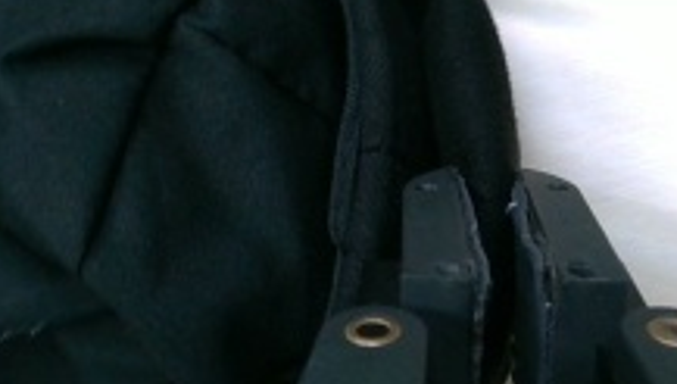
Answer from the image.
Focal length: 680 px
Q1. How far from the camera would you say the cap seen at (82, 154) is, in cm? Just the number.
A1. 12.7

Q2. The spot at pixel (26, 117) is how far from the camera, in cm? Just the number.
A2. 13.0

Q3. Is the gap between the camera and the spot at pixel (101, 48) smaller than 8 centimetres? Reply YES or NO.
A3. NO

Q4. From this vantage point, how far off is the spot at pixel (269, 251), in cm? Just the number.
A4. 12.7

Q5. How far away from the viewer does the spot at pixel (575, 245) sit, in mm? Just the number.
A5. 81

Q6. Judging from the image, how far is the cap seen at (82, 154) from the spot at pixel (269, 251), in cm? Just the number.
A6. 3.7

